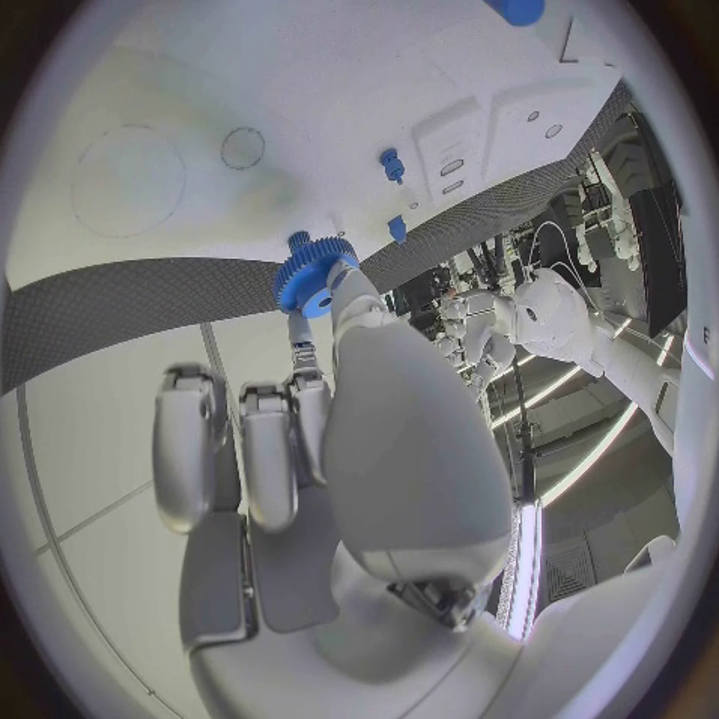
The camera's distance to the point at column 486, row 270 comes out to 0.673 m.
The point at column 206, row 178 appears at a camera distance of 0.075 m.
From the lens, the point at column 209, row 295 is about 0.195 m away.
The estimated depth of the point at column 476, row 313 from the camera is 0.247 m.
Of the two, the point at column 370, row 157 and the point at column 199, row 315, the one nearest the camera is the point at column 370, row 157.
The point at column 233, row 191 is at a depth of 0.095 m.
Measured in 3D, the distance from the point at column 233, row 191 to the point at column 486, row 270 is 0.832 m.
